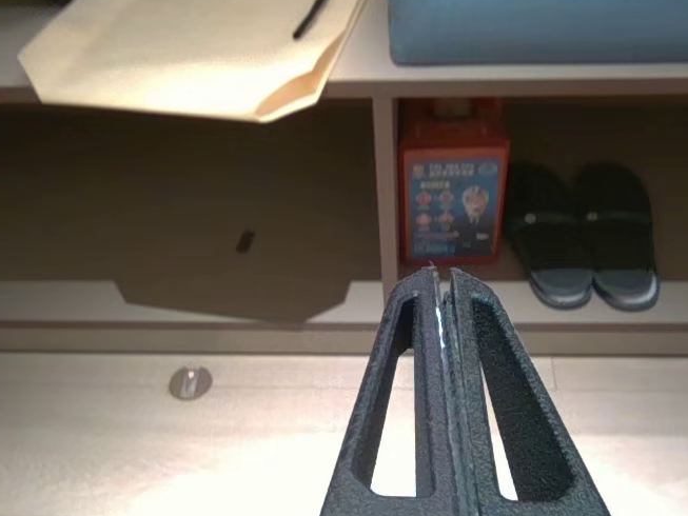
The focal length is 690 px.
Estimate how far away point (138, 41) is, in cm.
67.7
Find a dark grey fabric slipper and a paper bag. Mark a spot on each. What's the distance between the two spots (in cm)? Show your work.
Dark grey fabric slipper: pixel (541, 205), depth: about 99.0 cm
Paper bag: pixel (171, 42), depth: about 67.6 cm
Gap in the image plane: about 44.9 cm
Depth gap = 99.0 - 67.6 = 31.4 cm
Straight-line distance = sqrt(gap in the image plane^2 + depth gap^2) = sqrt(44.9^2 + 31.4^2) = 54.8 cm
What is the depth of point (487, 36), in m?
0.63
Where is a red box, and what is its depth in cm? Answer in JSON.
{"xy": [451, 147], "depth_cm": 83.6}
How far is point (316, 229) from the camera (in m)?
1.02
